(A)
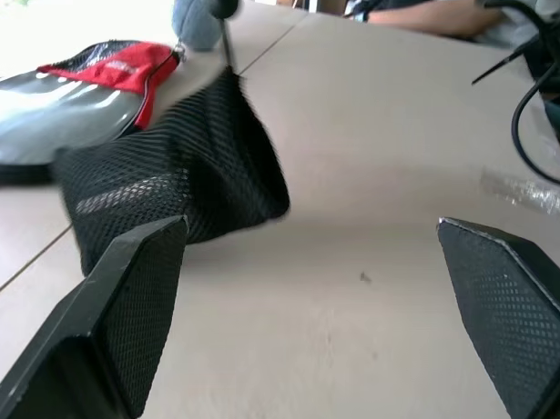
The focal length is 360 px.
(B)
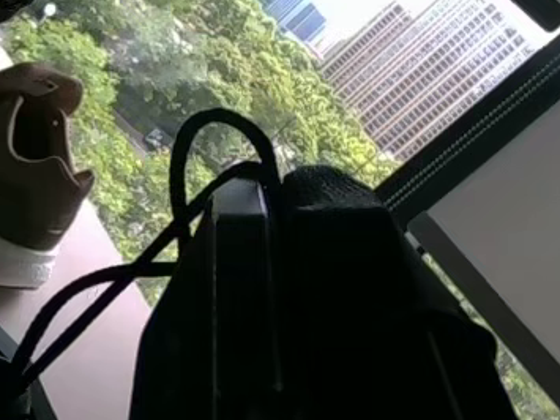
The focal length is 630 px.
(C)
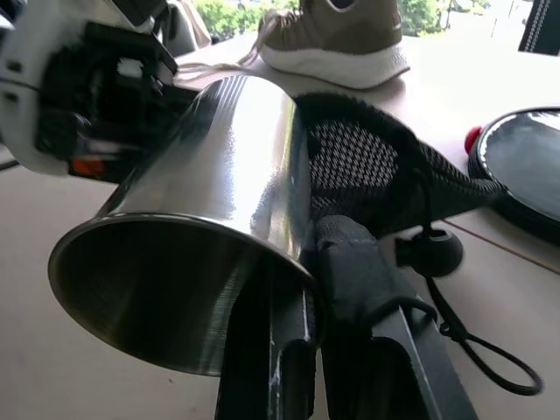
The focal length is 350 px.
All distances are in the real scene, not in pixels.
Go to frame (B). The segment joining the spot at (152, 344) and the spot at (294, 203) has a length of 1in.
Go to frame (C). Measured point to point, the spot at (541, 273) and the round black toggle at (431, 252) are 3in apart.
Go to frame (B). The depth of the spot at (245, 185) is 3in.
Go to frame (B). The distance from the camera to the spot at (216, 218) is 3in.
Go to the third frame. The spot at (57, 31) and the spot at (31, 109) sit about 1in from each other.
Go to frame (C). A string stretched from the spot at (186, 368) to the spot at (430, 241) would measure 5in.
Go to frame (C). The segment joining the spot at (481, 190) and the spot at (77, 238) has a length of 8in.
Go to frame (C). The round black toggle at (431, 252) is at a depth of 7in.
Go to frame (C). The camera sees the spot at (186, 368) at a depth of 4in.
